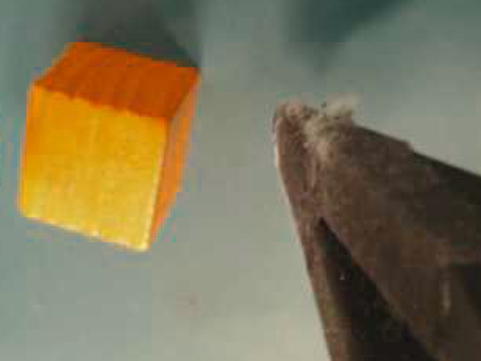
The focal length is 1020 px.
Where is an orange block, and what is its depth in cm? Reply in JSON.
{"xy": [111, 110], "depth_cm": 16.8}
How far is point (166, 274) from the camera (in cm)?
21.4
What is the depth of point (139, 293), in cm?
21.8
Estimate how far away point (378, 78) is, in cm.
17.9
